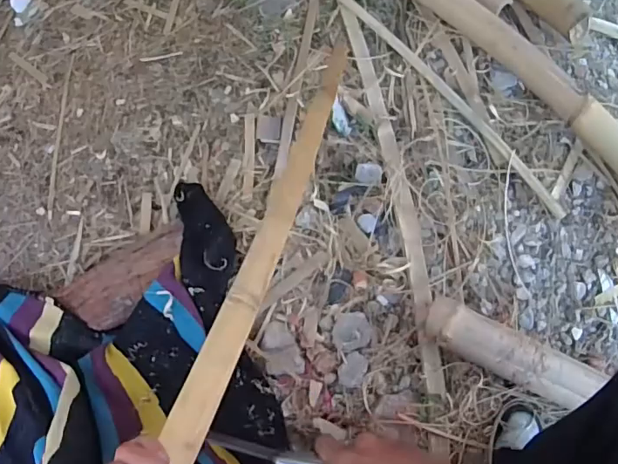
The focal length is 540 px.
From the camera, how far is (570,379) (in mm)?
698

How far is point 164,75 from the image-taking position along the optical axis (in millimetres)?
1046

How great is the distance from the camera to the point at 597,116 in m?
0.810

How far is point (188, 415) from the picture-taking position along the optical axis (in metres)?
0.321

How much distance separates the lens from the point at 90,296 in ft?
2.842

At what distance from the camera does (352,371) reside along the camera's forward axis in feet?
2.678

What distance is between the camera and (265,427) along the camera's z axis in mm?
763

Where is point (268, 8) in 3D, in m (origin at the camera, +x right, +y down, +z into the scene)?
(-0.068, -0.473, 1.066)

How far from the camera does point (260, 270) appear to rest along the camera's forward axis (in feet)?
1.440

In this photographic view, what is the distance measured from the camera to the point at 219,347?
0.372 m

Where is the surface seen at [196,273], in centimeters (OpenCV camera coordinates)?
(-17.3, 6.4, 81.4)
